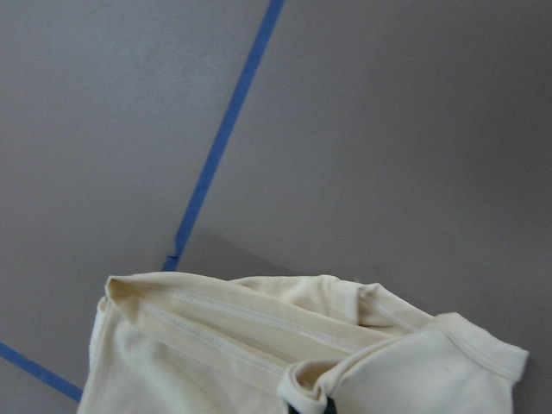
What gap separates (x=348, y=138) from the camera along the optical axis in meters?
0.28

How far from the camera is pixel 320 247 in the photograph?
274 millimetres

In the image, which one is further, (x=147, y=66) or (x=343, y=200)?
(x=147, y=66)

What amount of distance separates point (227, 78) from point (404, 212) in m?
0.16

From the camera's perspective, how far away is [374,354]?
221mm

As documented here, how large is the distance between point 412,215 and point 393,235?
0.73 inches

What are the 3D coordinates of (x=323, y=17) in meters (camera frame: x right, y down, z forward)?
(0.033, -0.134, 0.285)

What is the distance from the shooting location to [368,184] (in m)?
0.27

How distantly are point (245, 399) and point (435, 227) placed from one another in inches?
6.53

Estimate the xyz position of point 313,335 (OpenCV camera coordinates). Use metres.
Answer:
(0.023, 0.082, 0.250)

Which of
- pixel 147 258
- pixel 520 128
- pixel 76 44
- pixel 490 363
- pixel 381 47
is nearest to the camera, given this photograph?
pixel 490 363

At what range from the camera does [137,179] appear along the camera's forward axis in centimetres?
30.3

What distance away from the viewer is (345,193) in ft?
0.90

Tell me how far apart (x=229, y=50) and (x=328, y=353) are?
223 mm

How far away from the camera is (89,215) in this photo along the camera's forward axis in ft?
1.02

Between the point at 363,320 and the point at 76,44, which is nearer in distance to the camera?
the point at 363,320

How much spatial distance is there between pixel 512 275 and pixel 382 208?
9.0 cm

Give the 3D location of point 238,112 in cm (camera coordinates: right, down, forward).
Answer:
(-2.8, -6.8, 29.2)

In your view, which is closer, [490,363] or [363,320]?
[490,363]

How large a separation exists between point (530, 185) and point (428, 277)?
3.39 inches

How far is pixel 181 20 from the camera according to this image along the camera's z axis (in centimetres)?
30.7

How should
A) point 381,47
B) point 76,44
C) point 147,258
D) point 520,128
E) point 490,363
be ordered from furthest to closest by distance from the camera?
point 76,44 → point 147,258 → point 381,47 → point 520,128 → point 490,363

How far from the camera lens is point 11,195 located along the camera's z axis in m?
0.33
